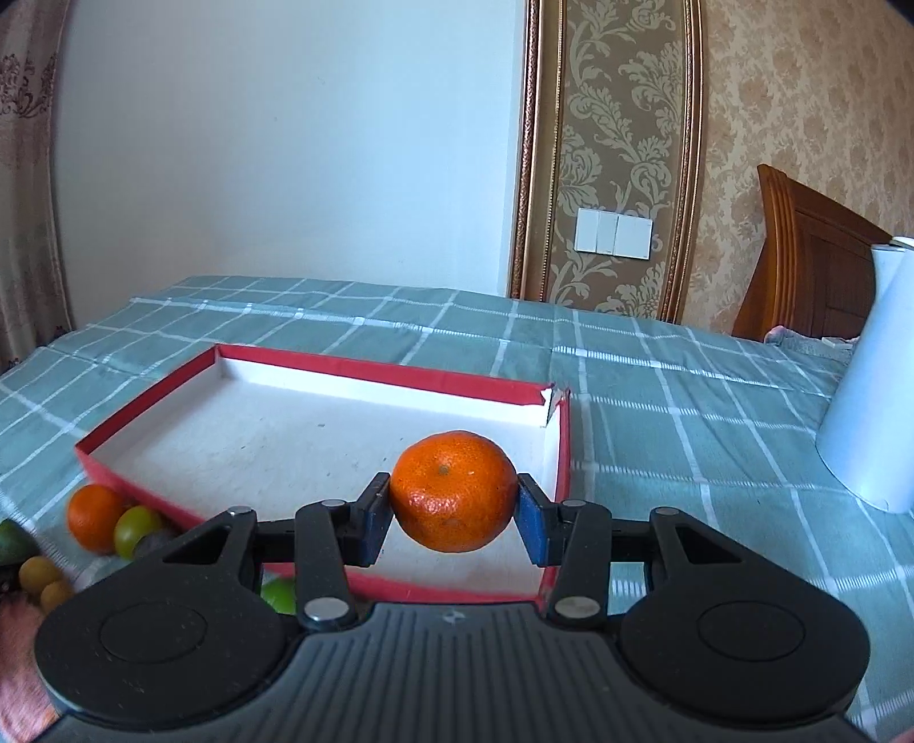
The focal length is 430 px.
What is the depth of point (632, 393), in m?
0.389
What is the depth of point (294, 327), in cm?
49.7
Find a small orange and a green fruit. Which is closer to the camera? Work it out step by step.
Small orange: at (455, 480), depth ≈ 12.0 cm
Green fruit: at (137, 522), depth ≈ 17.2 cm
Depths: 12.0 < 17.2
Closer to the camera: small orange
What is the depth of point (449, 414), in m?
0.333
